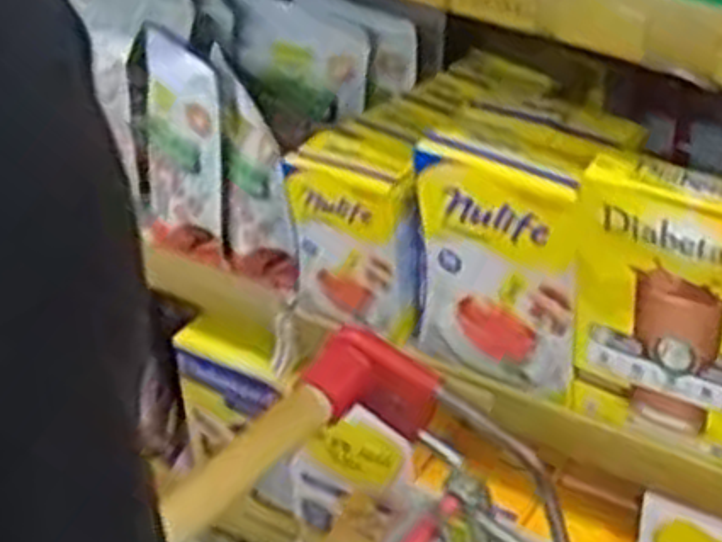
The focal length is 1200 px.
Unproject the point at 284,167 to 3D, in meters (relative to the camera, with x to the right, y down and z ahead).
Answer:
(-0.046, -0.068, 0.824)

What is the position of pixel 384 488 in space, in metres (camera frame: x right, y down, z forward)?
(0.022, 0.162, 0.928)

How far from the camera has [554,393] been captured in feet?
2.538

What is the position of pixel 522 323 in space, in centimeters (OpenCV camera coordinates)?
(10.2, 3.4, 76.2)

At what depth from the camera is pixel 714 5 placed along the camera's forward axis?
0.590 metres

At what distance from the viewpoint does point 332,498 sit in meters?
0.968

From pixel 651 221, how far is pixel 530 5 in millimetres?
137

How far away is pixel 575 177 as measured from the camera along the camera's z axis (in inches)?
27.36

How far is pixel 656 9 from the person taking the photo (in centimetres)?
59.5

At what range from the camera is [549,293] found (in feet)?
2.417

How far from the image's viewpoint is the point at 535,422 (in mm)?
802

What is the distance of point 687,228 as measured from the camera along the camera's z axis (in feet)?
2.149

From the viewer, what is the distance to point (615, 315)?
0.718m

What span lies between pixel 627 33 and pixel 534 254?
6.69 inches
